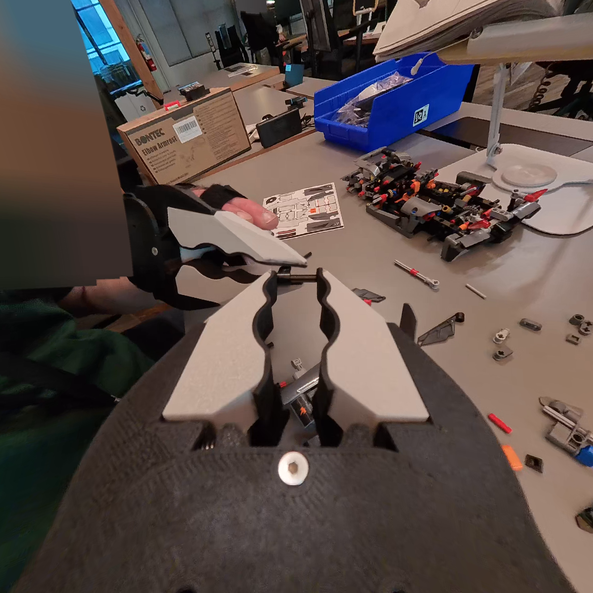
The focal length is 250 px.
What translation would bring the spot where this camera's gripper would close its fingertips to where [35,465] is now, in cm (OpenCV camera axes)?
(-18.8, 13.7, 2.7)

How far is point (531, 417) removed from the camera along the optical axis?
194 mm

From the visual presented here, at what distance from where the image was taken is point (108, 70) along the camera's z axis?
443.1 centimetres

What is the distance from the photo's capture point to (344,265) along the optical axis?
350 millimetres

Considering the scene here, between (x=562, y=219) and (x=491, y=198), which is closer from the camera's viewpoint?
(x=562, y=219)

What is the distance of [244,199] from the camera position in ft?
0.639

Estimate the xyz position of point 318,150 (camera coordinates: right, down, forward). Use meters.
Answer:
(0.055, -0.369, 0.630)

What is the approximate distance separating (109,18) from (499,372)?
18.108ft

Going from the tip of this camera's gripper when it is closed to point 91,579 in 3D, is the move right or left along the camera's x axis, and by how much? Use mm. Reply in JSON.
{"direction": "left", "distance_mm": 31}

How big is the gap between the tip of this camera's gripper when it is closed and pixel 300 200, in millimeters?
381

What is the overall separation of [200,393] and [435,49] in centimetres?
49.4

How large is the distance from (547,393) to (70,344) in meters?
0.419

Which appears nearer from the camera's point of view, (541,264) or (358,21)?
(541,264)

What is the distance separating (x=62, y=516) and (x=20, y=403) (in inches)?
8.71

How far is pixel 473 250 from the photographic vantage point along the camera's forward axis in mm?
314

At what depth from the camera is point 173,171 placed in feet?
2.121

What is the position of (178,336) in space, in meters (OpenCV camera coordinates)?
(-0.184, 0.062, 0.388)

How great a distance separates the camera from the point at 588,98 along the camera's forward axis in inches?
62.57

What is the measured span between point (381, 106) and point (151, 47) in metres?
6.877

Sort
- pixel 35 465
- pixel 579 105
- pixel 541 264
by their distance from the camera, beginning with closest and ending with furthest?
pixel 35 465, pixel 541 264, pixel 579 105

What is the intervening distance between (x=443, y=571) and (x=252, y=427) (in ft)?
0.707

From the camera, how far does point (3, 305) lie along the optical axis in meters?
0.203

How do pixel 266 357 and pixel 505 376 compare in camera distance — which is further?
pixel 505 376

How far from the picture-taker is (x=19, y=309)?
212 millimetres

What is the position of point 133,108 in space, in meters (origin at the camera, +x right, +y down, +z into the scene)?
(-3.069, -3.547, 4.696)

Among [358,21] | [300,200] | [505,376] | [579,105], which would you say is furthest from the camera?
[358,21]

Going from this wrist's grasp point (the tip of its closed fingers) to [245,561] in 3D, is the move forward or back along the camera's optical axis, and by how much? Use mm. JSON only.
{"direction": "back", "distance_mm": 114}
